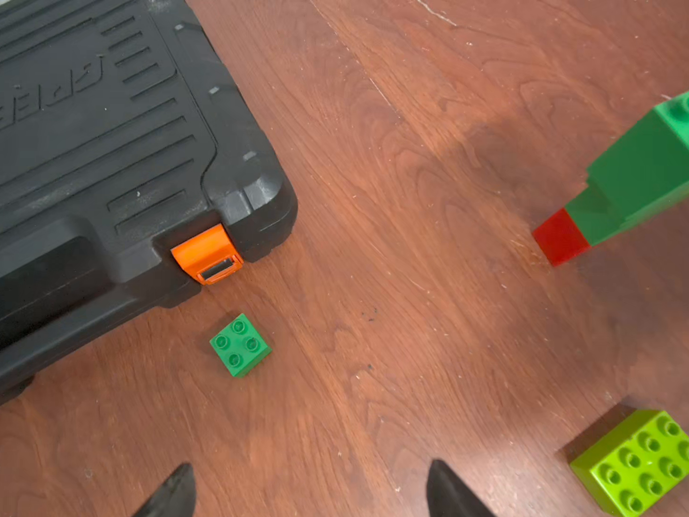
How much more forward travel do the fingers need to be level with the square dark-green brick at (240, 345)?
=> around 0.132 m
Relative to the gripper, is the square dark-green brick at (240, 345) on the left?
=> yes
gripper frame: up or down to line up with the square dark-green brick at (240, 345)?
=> down
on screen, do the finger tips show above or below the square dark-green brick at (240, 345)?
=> below
